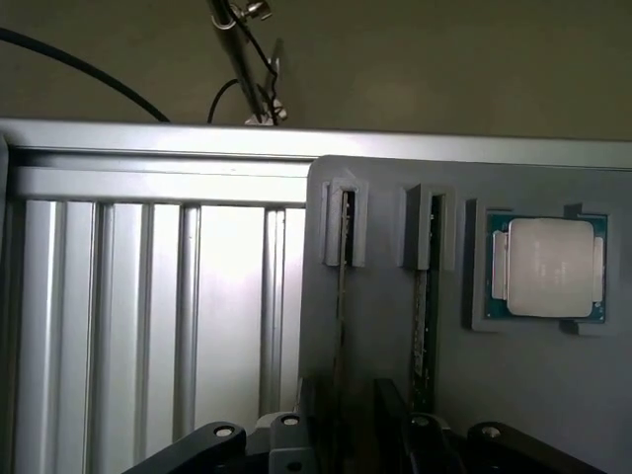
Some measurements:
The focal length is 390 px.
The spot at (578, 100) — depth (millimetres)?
1073
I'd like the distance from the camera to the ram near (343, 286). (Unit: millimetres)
169
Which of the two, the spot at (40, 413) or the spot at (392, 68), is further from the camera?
spot at (392, 68)
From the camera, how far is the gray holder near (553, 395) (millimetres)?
177
